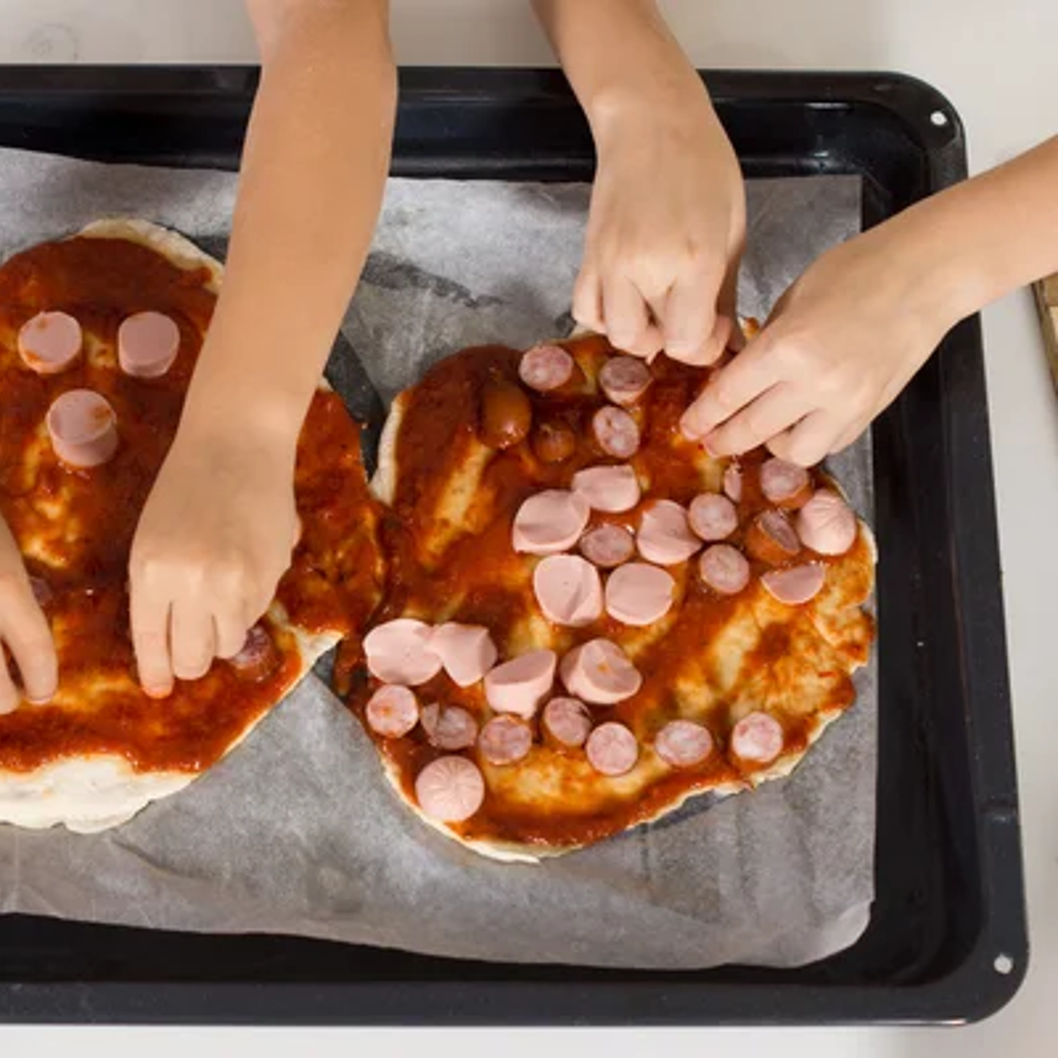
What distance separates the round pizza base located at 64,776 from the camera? It's 90.2 centimeters away.
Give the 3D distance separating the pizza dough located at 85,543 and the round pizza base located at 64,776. They're about 8.6 centimeters apart.
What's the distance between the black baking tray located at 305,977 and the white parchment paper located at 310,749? I get 8.2 centimeters.
